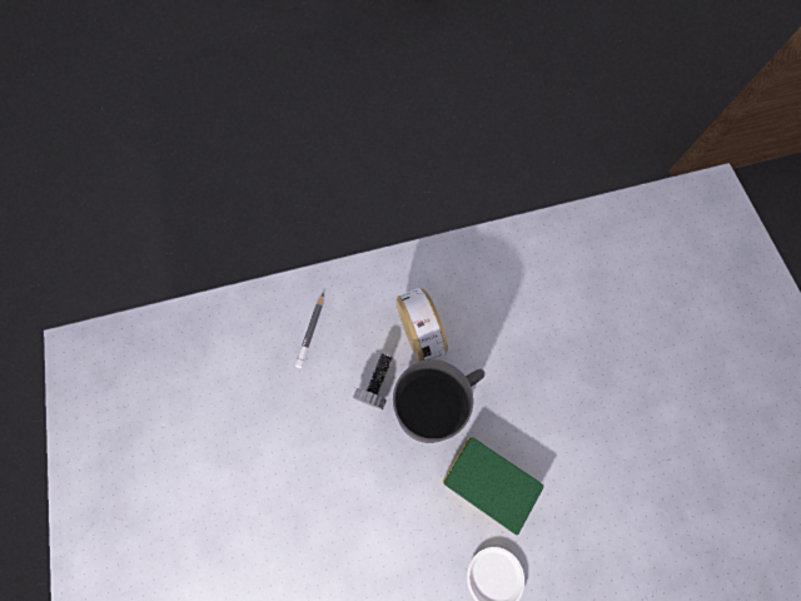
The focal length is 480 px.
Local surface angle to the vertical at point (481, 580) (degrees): 90°
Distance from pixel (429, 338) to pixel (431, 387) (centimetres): 8 centimetres
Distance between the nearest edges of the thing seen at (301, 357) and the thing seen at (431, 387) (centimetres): 12 centimetres
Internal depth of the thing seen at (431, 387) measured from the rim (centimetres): 9 centimetres
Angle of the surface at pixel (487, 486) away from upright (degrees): 90°
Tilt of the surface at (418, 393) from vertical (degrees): 90°
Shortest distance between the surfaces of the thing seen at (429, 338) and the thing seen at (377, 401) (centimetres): 3 centimetres
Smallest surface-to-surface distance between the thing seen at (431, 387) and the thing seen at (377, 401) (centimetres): 1 centimetre
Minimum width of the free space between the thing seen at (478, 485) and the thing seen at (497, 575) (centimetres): 2 centimetres
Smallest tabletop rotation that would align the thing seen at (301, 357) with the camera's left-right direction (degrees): 75°
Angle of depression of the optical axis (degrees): 72°
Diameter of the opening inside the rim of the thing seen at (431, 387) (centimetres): 8 centimetres
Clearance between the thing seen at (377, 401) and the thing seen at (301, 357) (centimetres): 8 centimetres
